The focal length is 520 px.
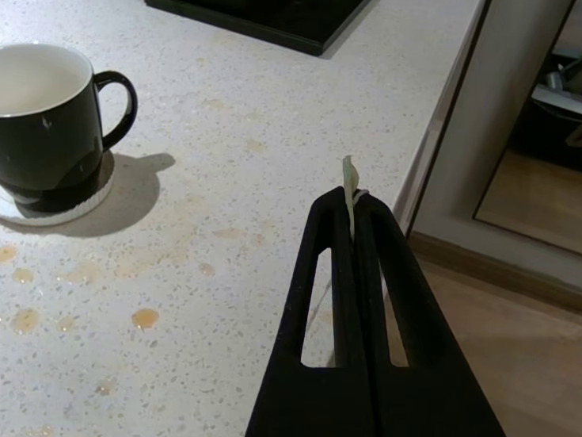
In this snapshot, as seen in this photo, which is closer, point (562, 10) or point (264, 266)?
point (264, 266)

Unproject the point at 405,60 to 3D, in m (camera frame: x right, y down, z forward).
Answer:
(0.130, -0.179, 0.589)

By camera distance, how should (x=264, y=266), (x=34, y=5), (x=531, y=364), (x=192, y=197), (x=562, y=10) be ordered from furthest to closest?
(x=531, y=364)
(x=562, y=10)
(x=34, y=5)
(x=192, y=197)
(x=264, y=266)

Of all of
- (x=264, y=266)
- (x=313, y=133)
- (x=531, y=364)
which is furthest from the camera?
(x=531, y=364)

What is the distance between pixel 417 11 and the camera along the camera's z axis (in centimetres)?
68.3

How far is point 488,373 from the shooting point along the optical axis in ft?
3.903

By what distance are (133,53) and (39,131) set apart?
0.257 meters

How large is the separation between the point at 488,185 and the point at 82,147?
1058 mm

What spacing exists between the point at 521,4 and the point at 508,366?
31.53 inches

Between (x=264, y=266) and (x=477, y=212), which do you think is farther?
(x=477, y=212)

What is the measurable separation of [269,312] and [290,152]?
17.1cm

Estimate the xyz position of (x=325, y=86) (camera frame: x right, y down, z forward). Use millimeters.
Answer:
(36, -136, 541)

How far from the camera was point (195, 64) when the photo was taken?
0.551m

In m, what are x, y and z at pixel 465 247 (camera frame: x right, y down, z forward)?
(0.474, 0.079, 1.379)

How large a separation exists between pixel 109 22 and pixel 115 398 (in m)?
0.459

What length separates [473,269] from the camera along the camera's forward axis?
1.387 metres

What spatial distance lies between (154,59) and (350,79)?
0.209 metres

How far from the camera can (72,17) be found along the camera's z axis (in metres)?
0.600

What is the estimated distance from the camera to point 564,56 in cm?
187.7

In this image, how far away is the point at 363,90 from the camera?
54.2 cm

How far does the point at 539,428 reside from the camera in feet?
3.628

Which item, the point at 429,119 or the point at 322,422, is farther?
the point at 429,119

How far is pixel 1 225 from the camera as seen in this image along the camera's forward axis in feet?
1.250
